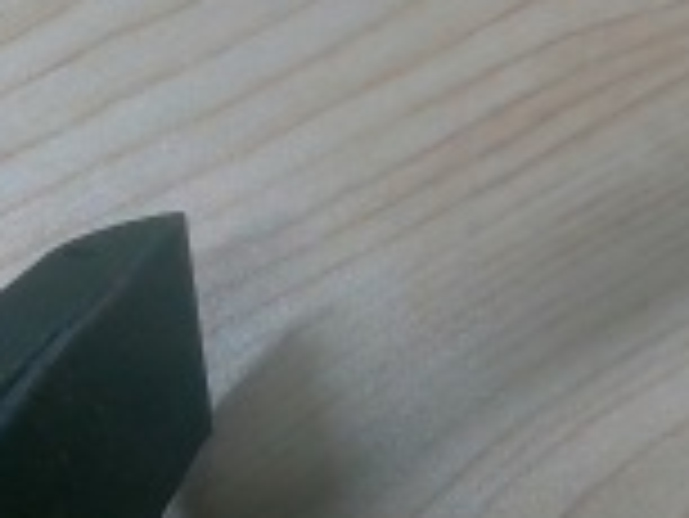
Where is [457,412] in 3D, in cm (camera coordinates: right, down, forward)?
(1.4, 1.8, 11.5)

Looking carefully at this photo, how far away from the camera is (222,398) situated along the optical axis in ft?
0.404

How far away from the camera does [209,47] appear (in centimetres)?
14.2

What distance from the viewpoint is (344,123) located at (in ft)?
0.437

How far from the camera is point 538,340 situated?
11.6 cm

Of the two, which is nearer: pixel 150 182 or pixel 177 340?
pixel 177 340

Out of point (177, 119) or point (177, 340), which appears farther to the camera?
point (177, 119)

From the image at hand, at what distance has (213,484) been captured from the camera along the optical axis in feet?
0.392

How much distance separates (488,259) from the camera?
0.398ft

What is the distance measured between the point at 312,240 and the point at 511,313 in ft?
0.090

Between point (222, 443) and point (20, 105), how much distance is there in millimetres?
58

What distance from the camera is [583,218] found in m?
0.120

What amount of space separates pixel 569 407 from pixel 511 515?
0.046 feet

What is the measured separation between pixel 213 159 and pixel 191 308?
4.0cm

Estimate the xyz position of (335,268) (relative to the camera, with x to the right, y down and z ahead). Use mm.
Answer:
(-1, 1, 126)

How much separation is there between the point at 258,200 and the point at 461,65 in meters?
0.033

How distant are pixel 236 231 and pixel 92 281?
0.045 metres

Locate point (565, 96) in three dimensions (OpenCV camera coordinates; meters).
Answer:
(0.029, -0.022, 0.127)

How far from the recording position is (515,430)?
0.370 ft

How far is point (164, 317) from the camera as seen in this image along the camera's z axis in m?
0.094
